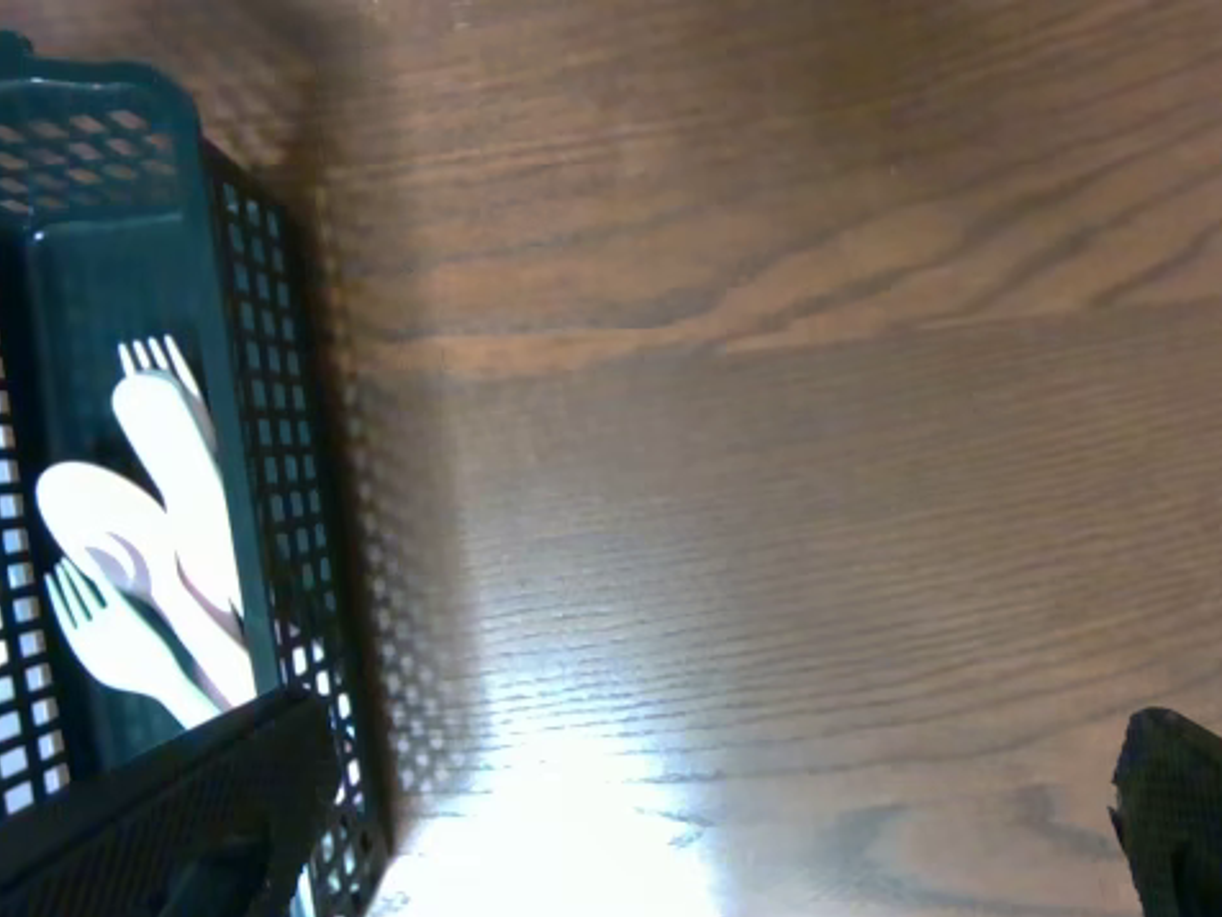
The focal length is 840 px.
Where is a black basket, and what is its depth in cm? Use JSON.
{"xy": [96, 240], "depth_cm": 30.5}
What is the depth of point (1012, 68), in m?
0.312
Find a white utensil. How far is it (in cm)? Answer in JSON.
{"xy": [119, 646], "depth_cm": 28.5}
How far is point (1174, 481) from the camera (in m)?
0.318
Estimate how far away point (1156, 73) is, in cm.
31.3
